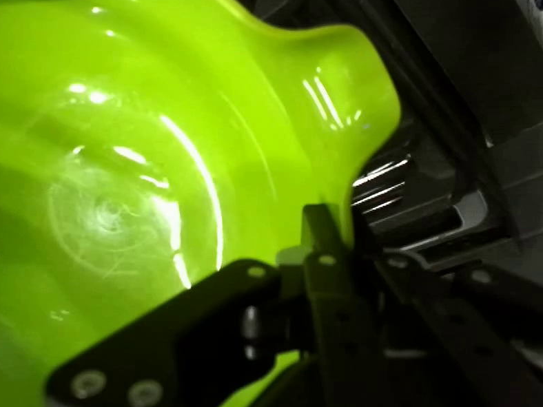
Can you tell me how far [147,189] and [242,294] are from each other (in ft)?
0.349

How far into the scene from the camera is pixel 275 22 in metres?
0.257

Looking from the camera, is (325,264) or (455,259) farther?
(455,259)

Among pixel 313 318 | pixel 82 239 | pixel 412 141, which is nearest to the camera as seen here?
pixel 313 318

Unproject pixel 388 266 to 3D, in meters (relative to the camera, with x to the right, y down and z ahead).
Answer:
(0.030, 0.016, 0.131)

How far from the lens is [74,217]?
0.202 m

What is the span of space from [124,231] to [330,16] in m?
0.149

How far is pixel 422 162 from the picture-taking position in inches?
13.10

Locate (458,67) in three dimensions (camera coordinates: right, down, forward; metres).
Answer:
(0.138, -0.101, 0.380)

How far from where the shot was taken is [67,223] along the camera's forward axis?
0.202 meters

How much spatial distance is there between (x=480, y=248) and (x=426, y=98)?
0.397ft

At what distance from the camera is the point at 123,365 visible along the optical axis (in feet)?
0.290

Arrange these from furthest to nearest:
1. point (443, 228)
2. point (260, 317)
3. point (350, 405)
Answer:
point (443, 228), point (260, 317), point (350, 405)

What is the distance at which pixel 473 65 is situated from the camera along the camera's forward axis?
37.9 cm

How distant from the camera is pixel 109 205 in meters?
0.204

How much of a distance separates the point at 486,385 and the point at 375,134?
0.101 meters

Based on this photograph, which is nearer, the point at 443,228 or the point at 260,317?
the point at 260,317

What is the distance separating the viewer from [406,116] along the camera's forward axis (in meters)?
0.303

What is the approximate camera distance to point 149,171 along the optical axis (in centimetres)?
20.3

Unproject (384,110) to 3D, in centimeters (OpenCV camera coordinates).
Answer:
(3.7, -3.1, 16.8)

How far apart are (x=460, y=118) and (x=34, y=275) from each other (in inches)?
11.88

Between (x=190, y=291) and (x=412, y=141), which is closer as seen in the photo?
(x=190, y=291)

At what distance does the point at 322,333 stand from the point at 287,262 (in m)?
0.047
